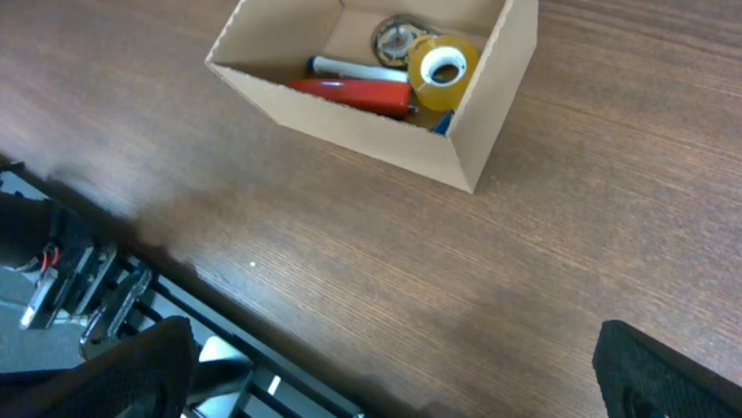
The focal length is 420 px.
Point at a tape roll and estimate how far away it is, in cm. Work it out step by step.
Location: (442, 55)
Edge pixels: (443, 35), (443, 110)
Span in the image = 110 - 35 = 75 px
Actual span: about 6.0 cm
Depth = focal length * actual span / span in the image = 420 * 6.0 / 75 = 33.6 cm
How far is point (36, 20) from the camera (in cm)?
56.1
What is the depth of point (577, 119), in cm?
30.7
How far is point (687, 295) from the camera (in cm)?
25.4
